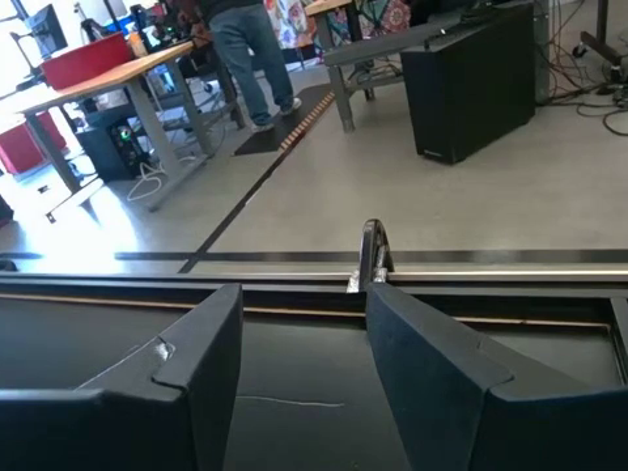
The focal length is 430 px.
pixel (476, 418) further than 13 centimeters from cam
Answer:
No
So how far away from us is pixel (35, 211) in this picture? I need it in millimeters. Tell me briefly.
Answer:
The distance between the lens and pixel (35, 211) is 3613 millimeters.
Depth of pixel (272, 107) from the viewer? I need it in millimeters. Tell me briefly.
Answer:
Along the camera's viewing axis, pixel (272, 107) is 3714 millimeters out.
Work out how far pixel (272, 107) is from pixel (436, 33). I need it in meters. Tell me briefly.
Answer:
The 3D distance between pixel (272, 107) and pixel (436, 33) comes to 1.773 meters.
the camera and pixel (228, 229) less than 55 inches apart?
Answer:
No
